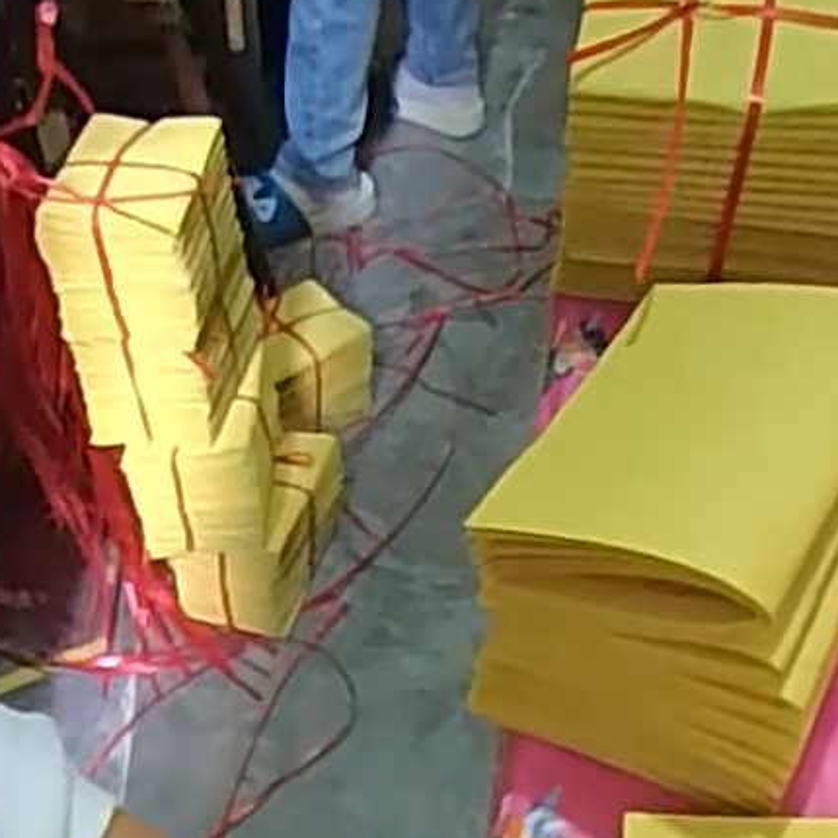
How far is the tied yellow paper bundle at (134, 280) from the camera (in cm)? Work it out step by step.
Opposite edges: (114, 115), (182, 445)
Real size ≈ 30.5 cm
Size in pixels = sqrt((182 - 114)^2 + (445 - 115)^2) = 337 px
Focal length ≈ 1390 px
Distance from the camera = focal length * real size / size in pixels = 1390 * 30.5 / 337 = 125.8 cm
